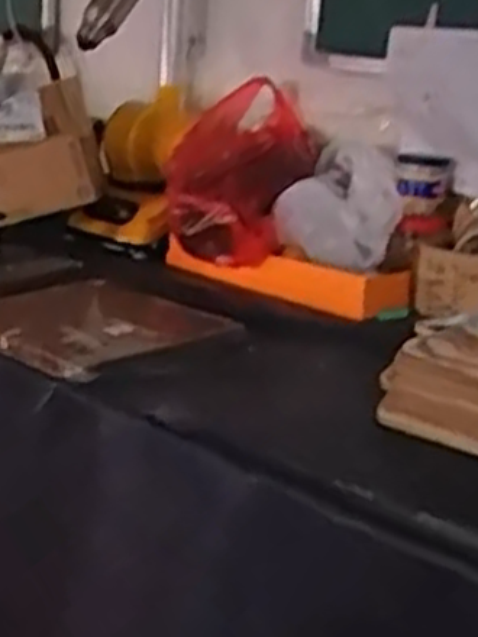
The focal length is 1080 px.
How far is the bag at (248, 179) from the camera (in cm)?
147.0
